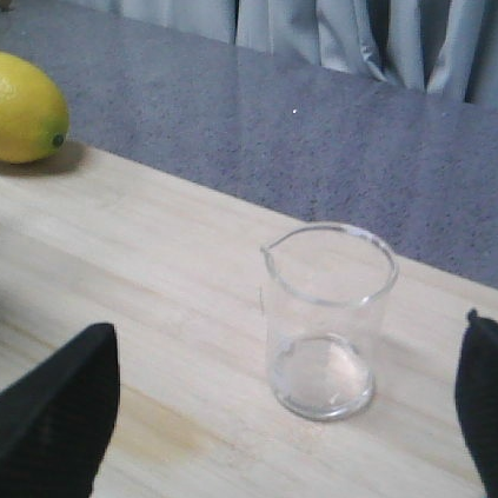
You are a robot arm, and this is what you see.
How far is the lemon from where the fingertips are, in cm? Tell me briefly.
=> The distance separating the lemon from the fingertips is 29.4 cm.
